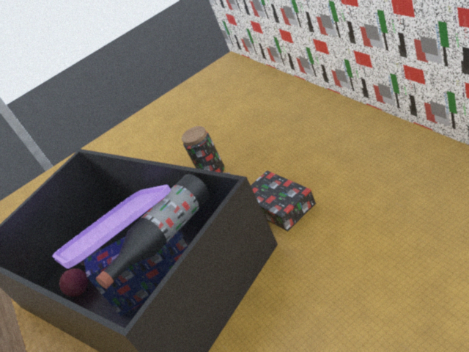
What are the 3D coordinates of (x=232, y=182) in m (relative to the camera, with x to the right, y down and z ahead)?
(-0.004, 0.015, 1.097)

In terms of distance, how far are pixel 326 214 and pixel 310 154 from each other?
9.63 inches

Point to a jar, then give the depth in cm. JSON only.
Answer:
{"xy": [202, 149], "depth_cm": 141.3}

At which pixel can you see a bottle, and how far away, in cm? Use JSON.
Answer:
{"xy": [157, 226], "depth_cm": 105.1}

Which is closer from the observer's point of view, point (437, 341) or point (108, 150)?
point (437, 341)

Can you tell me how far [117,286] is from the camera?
116.1 centimetres

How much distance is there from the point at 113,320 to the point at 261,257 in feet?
1.260

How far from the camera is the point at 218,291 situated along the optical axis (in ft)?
3.439

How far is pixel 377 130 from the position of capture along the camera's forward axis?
1381mm

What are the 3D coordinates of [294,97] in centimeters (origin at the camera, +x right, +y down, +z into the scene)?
(19.4, -25.3, 165.6)

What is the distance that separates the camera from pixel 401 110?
4.460ft

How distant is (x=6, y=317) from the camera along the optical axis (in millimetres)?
1595

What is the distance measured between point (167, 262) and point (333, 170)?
487mm

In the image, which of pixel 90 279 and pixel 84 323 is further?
pixel 90 279

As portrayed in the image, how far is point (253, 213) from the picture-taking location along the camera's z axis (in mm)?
1108

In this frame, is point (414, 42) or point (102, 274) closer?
point (102, 274)

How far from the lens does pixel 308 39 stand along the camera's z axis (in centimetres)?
154.2

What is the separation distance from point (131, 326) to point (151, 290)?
326 millimetres

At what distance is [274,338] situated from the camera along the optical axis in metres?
1.017
